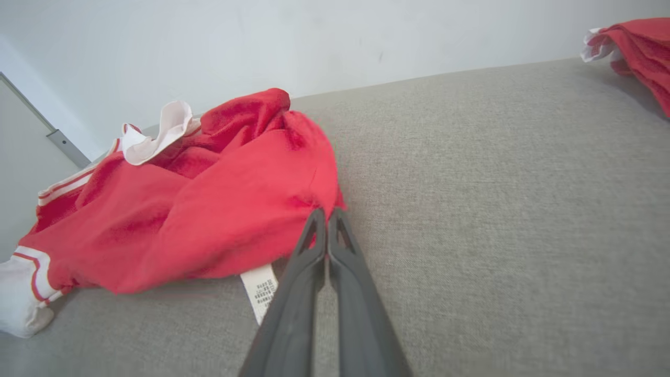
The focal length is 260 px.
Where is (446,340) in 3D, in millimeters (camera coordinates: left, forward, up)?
(-51, 118, -62)

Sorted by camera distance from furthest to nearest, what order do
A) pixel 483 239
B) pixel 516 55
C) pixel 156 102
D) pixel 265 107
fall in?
pixel 156 102, pixel 516 55, pixel 265 107, pixel 483 239

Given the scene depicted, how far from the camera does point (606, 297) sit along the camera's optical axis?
0.363 ft

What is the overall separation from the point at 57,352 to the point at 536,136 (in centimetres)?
40.1

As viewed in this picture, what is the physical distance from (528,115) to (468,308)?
0.184m

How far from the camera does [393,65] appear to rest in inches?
19.71

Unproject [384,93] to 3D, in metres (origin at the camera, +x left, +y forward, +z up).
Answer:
(-0.063, 0.334, 0.149)

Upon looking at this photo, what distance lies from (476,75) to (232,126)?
0.973 feet

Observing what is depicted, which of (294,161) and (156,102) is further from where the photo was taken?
(156,102)

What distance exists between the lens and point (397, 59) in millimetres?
492

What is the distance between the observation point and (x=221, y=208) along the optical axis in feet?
0.539

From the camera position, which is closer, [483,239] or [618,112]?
[483,239]

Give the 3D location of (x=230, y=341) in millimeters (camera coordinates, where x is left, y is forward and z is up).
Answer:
(63, 149, -79)

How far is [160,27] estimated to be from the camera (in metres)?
0.577

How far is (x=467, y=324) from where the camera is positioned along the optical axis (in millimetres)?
120

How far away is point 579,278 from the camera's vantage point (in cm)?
11.9

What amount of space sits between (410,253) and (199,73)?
713 millimetres

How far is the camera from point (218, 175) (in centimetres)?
18.5

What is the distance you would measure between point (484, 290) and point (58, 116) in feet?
4.532

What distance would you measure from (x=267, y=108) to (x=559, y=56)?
1.631 ft

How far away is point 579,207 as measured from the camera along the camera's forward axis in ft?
0.467

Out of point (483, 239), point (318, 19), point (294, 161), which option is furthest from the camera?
point (318, 19)

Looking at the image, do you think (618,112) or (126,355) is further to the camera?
(618,112)
